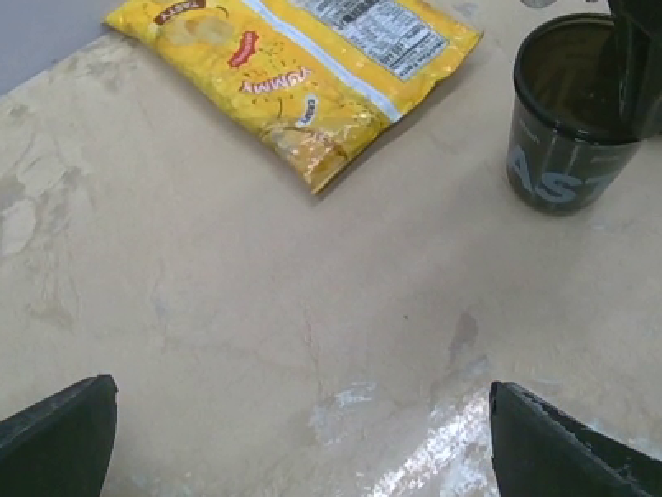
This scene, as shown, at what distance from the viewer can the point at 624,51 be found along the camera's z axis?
287 mm

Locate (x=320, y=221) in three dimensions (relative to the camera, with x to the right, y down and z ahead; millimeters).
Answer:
(-7, -18, 429)

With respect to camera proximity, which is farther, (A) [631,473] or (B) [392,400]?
(B) [392,400]

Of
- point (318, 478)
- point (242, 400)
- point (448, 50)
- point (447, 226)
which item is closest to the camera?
point (318, 478)

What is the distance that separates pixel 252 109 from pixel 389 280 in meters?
0.151

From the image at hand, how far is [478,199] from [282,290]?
0.473 ft

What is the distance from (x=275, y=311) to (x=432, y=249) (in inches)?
4.25

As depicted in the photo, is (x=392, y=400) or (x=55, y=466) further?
(x=392, y=400)

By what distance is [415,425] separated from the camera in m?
0.359

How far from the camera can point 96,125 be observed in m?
0.480

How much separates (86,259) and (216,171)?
0.346 feet

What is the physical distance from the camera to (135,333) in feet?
1.298

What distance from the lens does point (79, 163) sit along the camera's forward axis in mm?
464

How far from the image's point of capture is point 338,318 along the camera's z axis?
1.292 ft

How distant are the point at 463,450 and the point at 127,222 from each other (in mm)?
262

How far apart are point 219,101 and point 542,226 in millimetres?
236

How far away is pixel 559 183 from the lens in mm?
383

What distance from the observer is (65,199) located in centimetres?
44.8

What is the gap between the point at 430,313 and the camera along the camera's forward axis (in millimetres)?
392

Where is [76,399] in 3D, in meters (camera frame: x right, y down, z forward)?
(-0.051, 0.030, 0.126)

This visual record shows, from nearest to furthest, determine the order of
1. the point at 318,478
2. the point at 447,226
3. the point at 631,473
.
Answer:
1. the point at 631,473
2. the point at 318,478
3. the point at 447,226

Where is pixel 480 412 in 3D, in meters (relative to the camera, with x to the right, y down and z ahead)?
(0.085, 0.093, 0.360)
